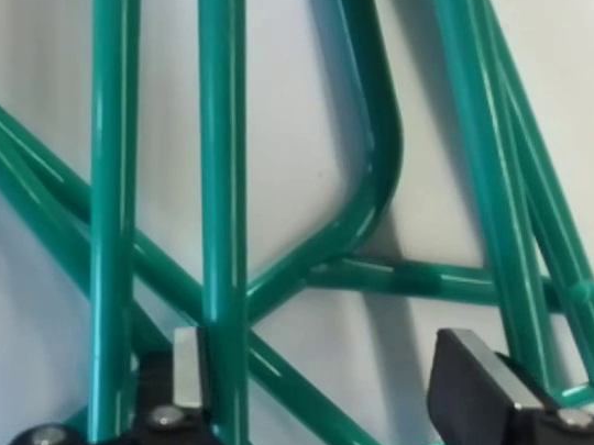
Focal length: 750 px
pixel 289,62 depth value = 0.177 meters.
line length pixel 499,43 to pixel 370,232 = 0.049 meters.
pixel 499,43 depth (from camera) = 0.173 meters.
